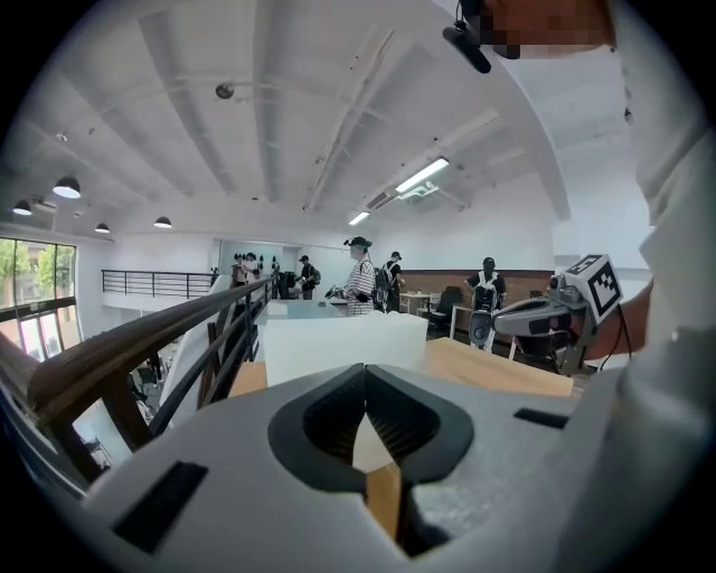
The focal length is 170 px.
**Question:** Depth to pixel <453, 283>, please.
1) 3.6 m
2) 2.3 m
3) 5.6 m
**Answer:** 1) 3.6 m

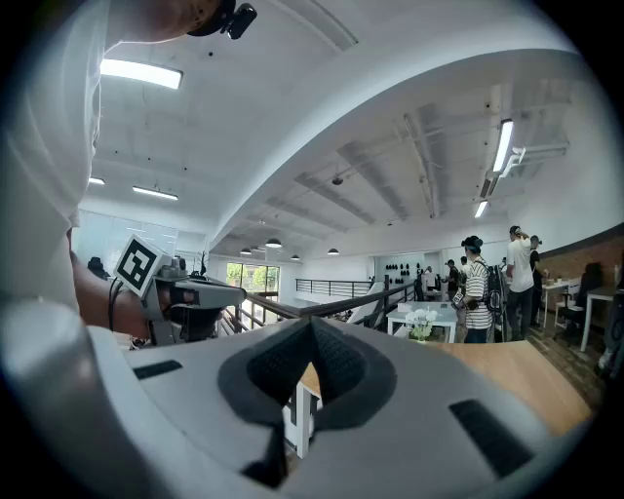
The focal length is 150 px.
**Question:** Depth to pixel <395, 165>, please.
1) 2.9 m
2) 1.7 m
3) 4.9 m
4) 1.0 m
**Answer:** 1) 2.9 m

